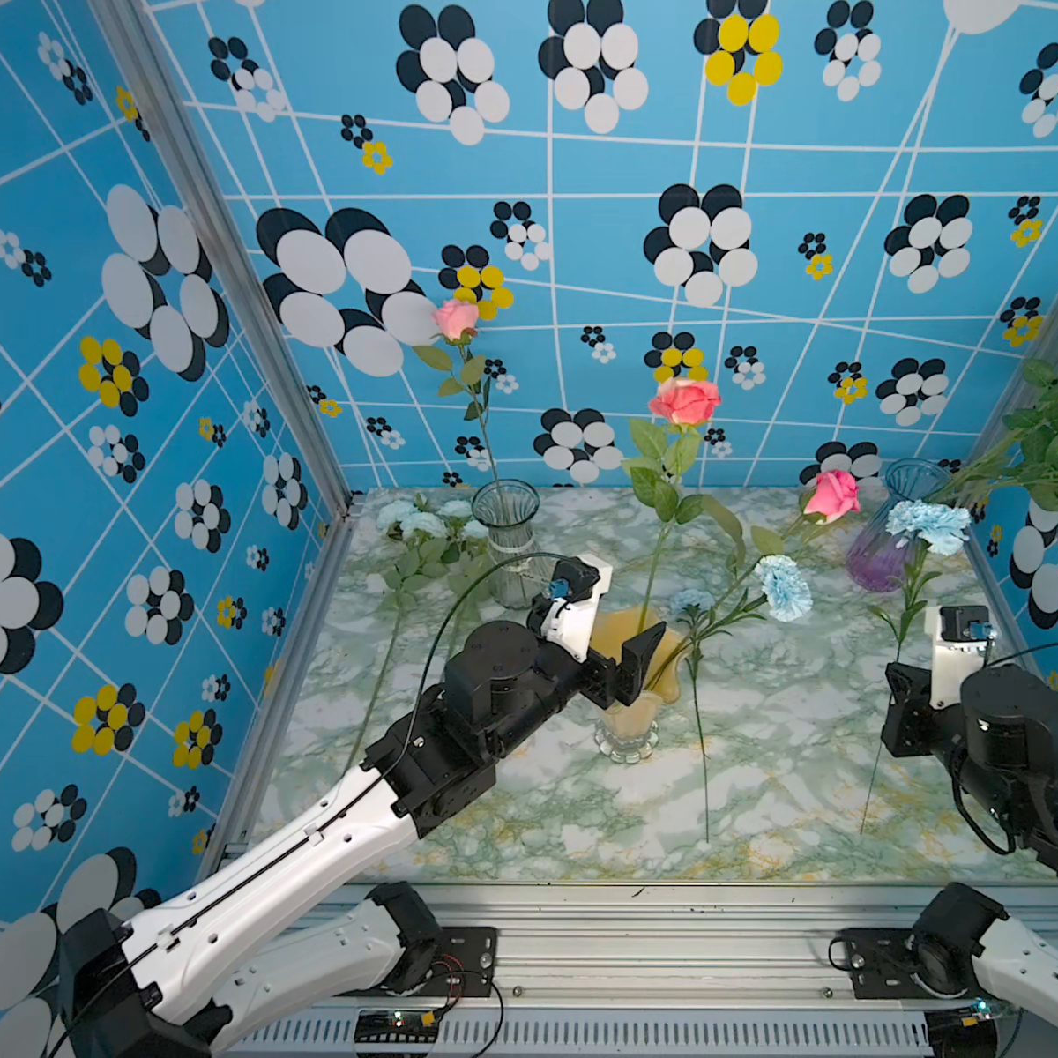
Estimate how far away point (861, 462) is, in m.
1.203
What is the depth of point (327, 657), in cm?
102.3
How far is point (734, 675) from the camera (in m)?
0.997
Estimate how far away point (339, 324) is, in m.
0.994
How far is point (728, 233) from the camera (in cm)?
89.2
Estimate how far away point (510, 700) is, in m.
0.507
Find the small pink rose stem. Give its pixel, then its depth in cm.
(831, 497), 63.0 cm
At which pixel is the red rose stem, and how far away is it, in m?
(679, 406), 0.737 m
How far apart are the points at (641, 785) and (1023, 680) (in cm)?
53.8
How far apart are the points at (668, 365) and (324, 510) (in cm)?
70.1
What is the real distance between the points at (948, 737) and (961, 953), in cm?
25.1
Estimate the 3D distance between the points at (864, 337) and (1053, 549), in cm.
44.7
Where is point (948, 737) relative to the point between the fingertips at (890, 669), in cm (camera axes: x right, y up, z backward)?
-0.5, -3.6, 12.7
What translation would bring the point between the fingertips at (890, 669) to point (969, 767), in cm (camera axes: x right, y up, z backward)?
-0.2, -5.2, 15.5
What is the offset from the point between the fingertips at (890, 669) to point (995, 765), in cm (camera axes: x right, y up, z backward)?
-0.7, -3.6, 20.0
